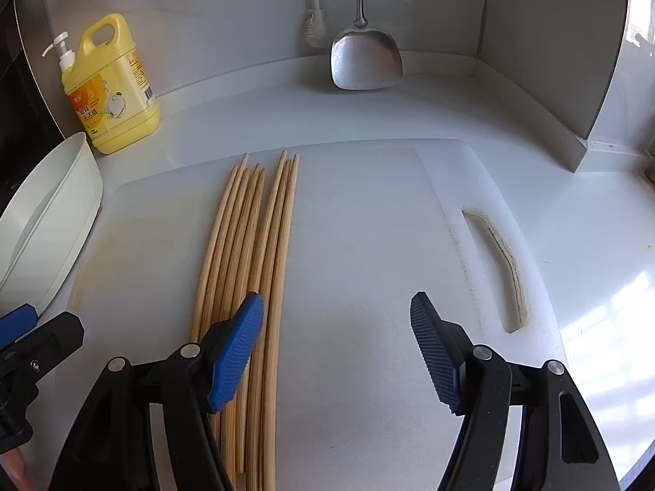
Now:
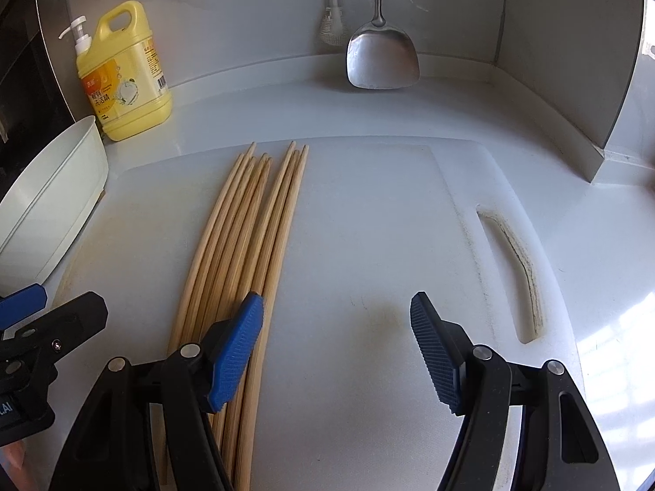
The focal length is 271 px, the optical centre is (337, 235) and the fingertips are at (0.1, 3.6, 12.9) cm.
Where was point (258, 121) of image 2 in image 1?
[248, 129]
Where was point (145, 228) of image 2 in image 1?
[148, 243]
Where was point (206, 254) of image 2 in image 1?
[213, 266]
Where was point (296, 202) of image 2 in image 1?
[292, 212]
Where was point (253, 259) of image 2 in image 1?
[258, 268]
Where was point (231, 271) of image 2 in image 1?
[238, 281]
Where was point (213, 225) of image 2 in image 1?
[216, 238]
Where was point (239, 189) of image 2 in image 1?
[237, 202]
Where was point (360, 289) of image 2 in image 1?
[358, 292]
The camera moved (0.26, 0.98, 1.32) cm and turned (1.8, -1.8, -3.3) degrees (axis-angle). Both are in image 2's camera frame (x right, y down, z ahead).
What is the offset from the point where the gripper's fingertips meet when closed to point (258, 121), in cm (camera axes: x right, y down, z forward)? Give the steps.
Same point in image 1: (248, 129)
Lens distortion: significant, but it mostly cancels in the depth
Corrected for the turn = (248, 129) rotated by (-1.8, 1.8, 3.3) degrees = (264, 135)
Shift in y = 135 - 121 = 14 px
Pixels from centre = 135 - 235 = -100 px
Depth = (focal length * move down - pixels from centre * move ahead) / shift = (271 * 0.98 - (-100) * 1.32) / 14 = (265.58 - (-132)) / 14 = 397.58 / 14 = 28.4 cm
Right of the camera: about -9.1 cm
Down from the camera: about -13.1 cm
From the fingertips = (right, down, depth) - fingertips = (-9.1, -13.1, 28.4) - (0.1, 3.6, 12.9) = (-9.2, -16.7, 15.5) cm
Would closing now pinch that exact spot? no
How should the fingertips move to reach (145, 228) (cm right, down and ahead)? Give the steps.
Same point in image 1: (148, 243)
Lens distortion: too large to triangulate
Estimated depth: about 17.6 cm
Right of the camera: about -15.3 cm
Down from the camera: about -0.5 cm
From the fingertips = (right, down, depth) - fingertips = (-15.3, -0.5, 17.6) - (0.1, 3.6, 12.9) = (-15.4, -4.1, 4.7) cm
Would closing now pinch that exact spot? no
